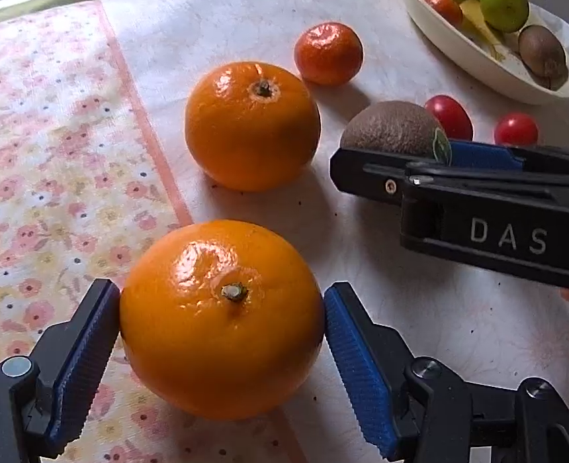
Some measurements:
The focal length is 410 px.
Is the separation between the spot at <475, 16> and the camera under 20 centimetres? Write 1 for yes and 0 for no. 0
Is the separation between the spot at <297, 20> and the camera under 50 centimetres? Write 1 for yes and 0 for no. 1
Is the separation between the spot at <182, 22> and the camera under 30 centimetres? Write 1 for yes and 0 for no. 1
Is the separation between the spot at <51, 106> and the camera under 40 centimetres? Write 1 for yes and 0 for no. 1
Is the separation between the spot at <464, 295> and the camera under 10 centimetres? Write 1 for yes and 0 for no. 0
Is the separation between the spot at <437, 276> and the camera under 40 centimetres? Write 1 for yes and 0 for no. 1
